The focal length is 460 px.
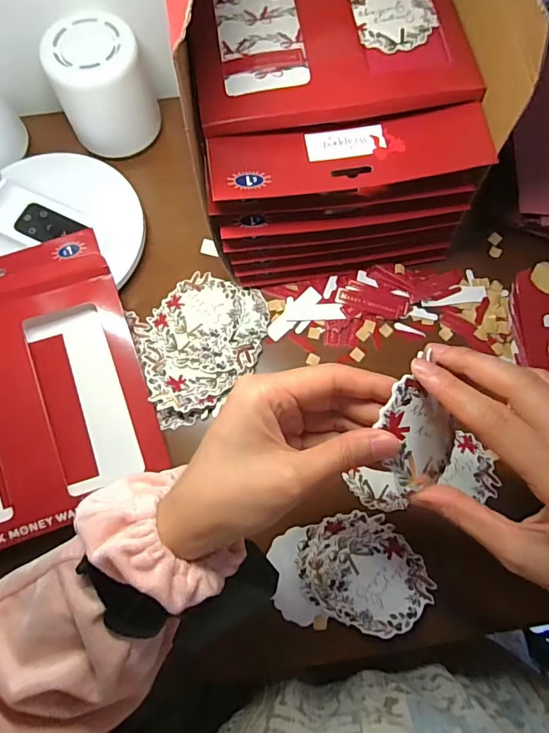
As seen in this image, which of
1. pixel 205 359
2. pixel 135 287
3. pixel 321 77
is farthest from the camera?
pixel 135 287

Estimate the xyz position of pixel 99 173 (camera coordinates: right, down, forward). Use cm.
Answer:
(-16.4, -18.0, 43.4)

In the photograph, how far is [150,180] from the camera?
0.46 m

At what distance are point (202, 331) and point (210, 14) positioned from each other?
236mm

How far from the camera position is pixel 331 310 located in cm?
41.9

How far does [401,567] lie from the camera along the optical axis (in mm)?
347

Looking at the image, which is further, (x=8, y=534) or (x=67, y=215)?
(x=67, y=215)

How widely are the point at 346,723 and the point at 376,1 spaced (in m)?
0.50

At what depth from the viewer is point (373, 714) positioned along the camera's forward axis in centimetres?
30.9

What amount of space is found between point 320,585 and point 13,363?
28.9 centimetres

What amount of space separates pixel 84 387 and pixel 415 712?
1.117ft

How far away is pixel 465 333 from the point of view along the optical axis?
1.362 ft

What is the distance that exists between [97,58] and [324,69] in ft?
0.68

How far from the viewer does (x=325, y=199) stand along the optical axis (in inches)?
13.63

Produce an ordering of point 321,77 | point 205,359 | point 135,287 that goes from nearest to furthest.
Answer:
point 321,77, point 205,359, point 135,287

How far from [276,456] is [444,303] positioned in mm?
277

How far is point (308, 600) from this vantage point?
0.35 m

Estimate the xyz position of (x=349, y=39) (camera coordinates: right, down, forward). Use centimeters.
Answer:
(5.2, -22.7, 32.3)

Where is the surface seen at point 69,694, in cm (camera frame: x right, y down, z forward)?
(-10.5, 16.8, 23.9)

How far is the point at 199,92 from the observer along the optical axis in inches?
12.62

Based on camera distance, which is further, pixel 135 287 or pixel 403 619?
pixel 135 287

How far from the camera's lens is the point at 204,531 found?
0.704ft

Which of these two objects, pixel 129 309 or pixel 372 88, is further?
pixel 129 309
